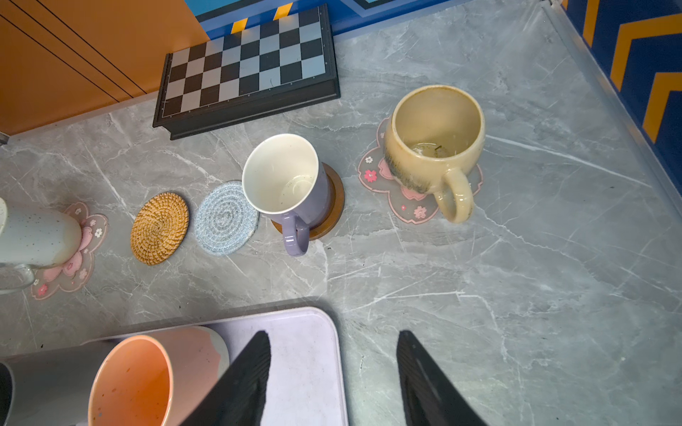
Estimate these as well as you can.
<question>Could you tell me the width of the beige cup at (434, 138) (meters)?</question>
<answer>0.089 meters</answer>
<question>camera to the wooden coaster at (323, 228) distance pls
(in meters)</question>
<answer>0.312 meters</answer>
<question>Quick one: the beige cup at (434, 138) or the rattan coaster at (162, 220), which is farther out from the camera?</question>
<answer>The rattan coaster</answer>
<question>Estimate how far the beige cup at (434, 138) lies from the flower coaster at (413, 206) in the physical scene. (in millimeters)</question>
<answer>88 millimeters</answer>
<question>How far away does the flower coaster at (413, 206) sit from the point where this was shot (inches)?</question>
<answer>12.0 inches</answer>
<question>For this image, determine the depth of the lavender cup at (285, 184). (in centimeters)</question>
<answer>33.0 centimeters</answer>
